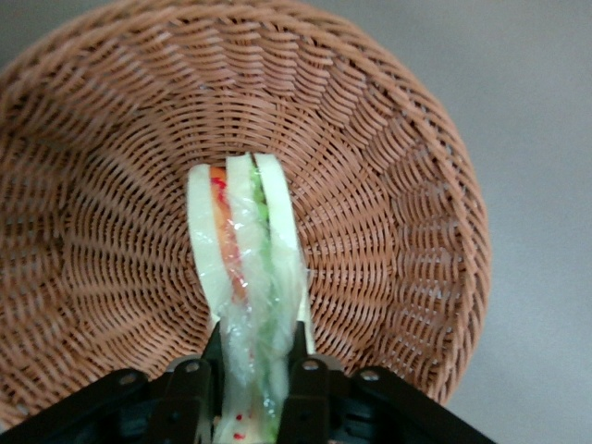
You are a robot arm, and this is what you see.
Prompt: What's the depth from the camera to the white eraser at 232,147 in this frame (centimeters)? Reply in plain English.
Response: I can't see the white eraser here.

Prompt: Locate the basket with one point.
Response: 397,213

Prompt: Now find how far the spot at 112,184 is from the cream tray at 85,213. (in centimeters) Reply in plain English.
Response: I can't answer that: there isn't a cream tray in the photo.

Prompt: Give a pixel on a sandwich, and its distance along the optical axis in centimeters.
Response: 248,268, 17 cm

